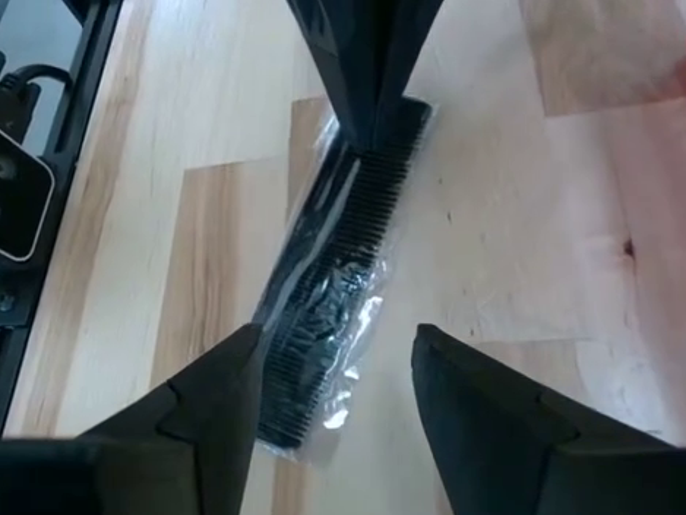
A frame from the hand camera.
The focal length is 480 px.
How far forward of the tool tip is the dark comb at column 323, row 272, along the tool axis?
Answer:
1.7 in
